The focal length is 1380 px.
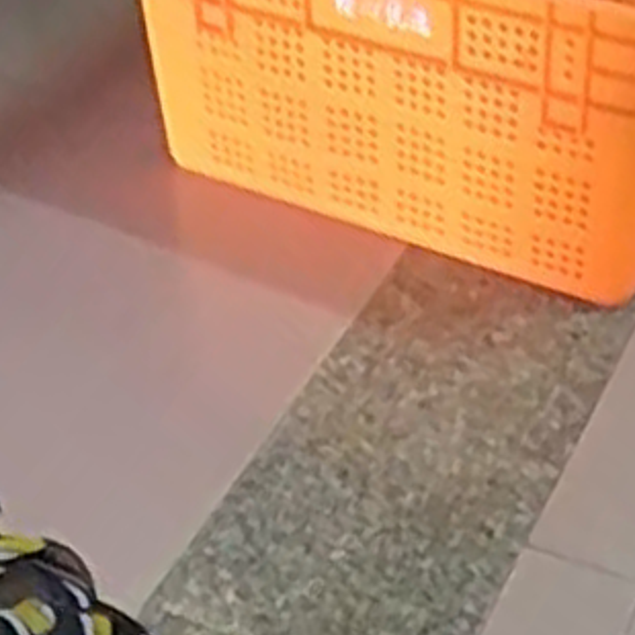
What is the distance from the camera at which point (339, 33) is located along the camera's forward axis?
1.285m

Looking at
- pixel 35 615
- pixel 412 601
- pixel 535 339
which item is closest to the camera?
pixel 35 615

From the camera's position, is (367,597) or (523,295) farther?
(523,295)

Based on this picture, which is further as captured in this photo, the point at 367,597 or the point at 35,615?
the point at 367,597

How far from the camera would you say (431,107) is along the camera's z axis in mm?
1281

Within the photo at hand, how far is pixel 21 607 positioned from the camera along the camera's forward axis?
1.097 ft

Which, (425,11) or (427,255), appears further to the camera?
(427,255)

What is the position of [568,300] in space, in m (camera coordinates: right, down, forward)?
(0.242, -0.017, 1.319)

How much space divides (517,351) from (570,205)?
143mm

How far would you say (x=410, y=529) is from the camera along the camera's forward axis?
1.120 m

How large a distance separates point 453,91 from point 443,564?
436mm

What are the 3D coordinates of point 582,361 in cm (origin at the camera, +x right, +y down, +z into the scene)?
(24.6, 4.1, 126.5)

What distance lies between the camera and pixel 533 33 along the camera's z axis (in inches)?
45.62

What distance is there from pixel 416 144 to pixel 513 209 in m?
0.111

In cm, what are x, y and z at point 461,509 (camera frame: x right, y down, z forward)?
(12.0, 15.8, 112.7)

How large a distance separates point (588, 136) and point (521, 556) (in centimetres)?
37.2

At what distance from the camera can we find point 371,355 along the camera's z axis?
128.4 centimetres

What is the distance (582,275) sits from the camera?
1.304 meters

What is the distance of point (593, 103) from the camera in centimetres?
117.6

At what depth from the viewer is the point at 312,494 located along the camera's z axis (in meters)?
1.155

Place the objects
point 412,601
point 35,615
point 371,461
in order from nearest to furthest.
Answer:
point 35,615 → point 412,601 → point 371,461

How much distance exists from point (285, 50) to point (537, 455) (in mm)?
460

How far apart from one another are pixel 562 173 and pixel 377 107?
19.2 centimetres
